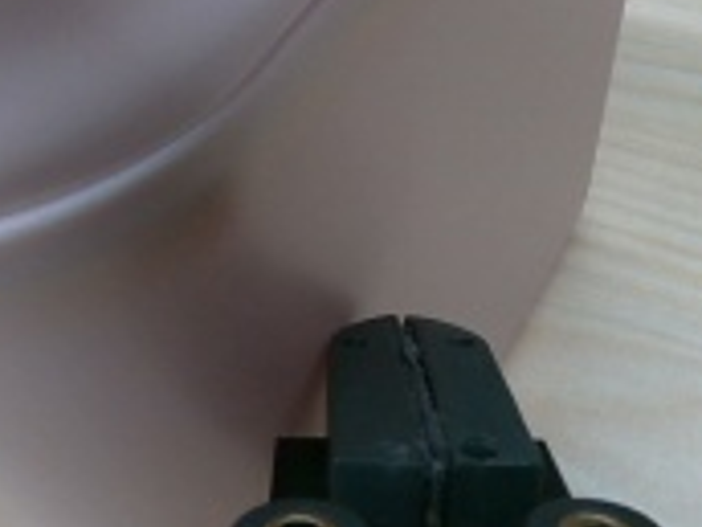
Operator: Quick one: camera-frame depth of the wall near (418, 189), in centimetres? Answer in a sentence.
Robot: The wall near (418, 189) appears at a camera distance of 10.6 centimetres.
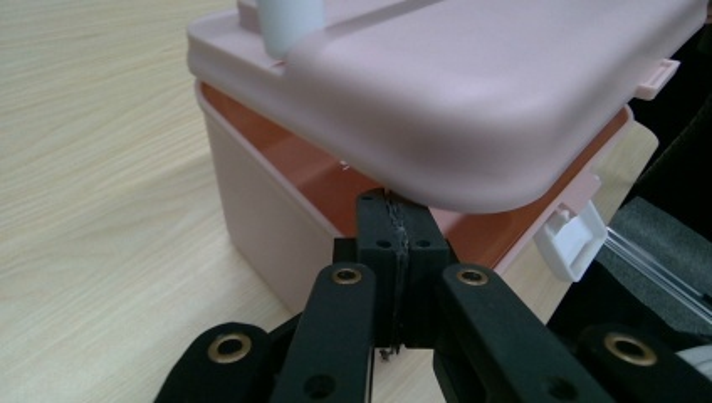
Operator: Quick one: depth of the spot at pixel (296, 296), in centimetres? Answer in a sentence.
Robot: The spot at pixel (296, 296) appears at a camera distance of 20.7 centimetres.
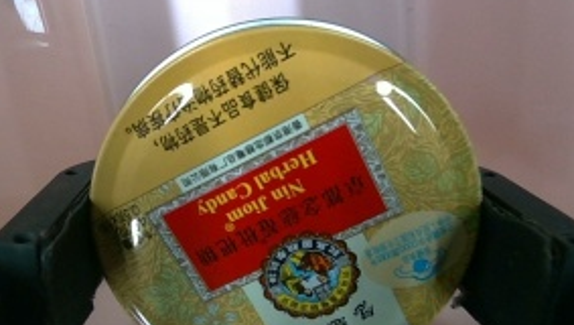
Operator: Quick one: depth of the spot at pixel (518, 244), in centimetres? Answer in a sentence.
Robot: The spot at pixel (518, 244) appears at a camera distance of 7.2 centimetres.
